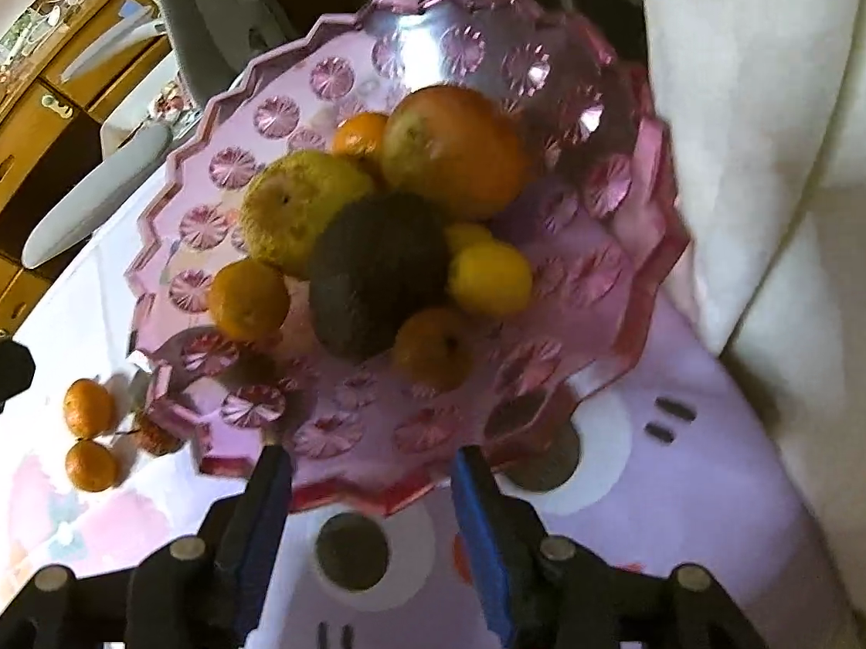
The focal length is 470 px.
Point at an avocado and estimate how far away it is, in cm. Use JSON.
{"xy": [378, 265], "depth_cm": 17.6}
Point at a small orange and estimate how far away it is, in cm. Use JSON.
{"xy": [250, 303], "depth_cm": 21.4}
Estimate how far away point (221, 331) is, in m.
0.24
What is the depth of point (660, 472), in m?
0.17
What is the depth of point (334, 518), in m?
0.22
